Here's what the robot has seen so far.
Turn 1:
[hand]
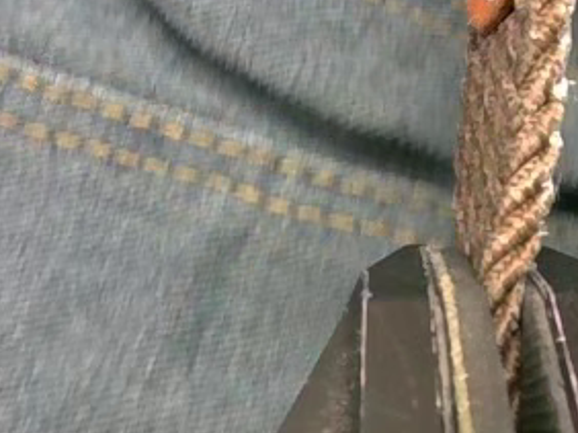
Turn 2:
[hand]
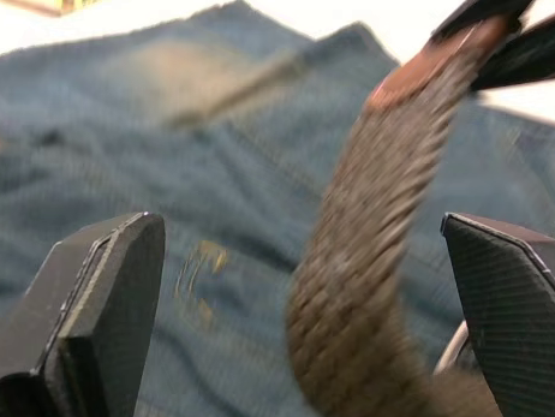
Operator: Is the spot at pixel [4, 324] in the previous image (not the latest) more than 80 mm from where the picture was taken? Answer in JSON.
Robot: {"result": true}
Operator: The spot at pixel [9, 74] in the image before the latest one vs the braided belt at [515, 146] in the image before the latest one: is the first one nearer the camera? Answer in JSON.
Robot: {"result": false}
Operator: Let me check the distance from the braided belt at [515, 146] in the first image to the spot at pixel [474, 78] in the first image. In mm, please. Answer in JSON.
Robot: {"result_mm": 25}
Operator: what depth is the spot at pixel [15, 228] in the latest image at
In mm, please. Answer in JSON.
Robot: {"result_mm": 241}
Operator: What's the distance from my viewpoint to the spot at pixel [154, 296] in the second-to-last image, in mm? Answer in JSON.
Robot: {"result_mm": 112}
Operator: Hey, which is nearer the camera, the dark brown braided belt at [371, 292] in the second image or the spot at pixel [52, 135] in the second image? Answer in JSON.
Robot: {"result": "dark brown braided belt at [371, 292] in the second image"}
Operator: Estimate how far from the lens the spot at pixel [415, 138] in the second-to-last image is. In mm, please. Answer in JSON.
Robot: {"result_mm": 116}
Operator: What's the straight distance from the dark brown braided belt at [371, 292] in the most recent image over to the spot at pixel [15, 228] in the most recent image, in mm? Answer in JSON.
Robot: {"result_mm": 218}
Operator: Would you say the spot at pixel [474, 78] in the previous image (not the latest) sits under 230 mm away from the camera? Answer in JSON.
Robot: {"result": true}
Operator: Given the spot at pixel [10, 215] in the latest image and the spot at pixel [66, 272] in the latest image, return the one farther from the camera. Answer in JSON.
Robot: {"result": "spot at pixel [10, 215] in the latest image"}
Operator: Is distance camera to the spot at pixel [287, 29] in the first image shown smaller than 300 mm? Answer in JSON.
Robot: {"result": true}
